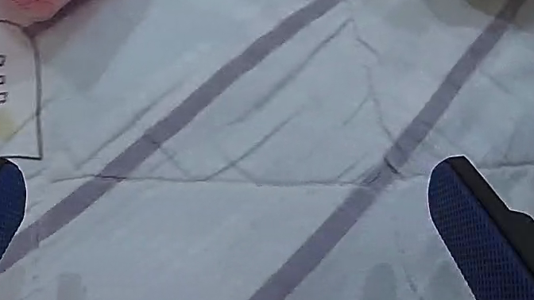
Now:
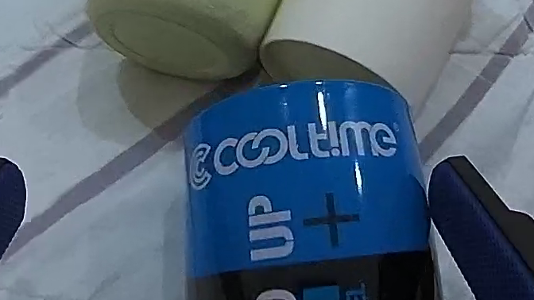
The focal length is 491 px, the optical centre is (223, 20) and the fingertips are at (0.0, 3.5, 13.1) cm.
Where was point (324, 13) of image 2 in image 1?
out of view
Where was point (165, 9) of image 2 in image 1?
out of view
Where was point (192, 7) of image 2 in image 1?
out of view
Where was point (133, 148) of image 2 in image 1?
[485, 33]
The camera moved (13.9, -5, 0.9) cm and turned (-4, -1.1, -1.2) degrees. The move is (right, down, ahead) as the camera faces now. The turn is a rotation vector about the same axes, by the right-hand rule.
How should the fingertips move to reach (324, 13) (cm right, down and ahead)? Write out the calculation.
Same point in image 1: out of view, so can't triangulate
Depth ≈ 13.2 cm
Right of the camera = (x - centre x) * depth / focal length = (324 - 223) * 13.2 / 491 = 2.7 cm
Down from the camera = (y - centre y) * depth / focal length = (13 - 20) * 13.2 / 491 = -0.2 cm
Offset = (right, down, depth) - fingertips = (2.7, -0.2, 13.2) - (0.0, 3.5, 13.1) = (2.7, -3.7, 0.1) cm
If I closed now, would that point be between the fingertips? no
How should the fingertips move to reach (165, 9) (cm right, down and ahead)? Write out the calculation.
Same point in image 1: out of view, so can't triangulate
Depth ≈ 13.8 cm
Right of the camera = (x - centre x) * depth / focal length = (165 - 223) * 13.8 / 491 = -1.6 cm
Down from the camera = (y - centre y) * depth / focal length = (9 - 20) * 13.8 / 491 = -0.3 cm
Offset = (right, down, depth) - fingertips = (-1.6, -0.3, 13.8) - (0.0, 3.5, 13.1) = (-1.6, -3.8, 0.7) cm
If I closed now, would that point be between the fingertips? no
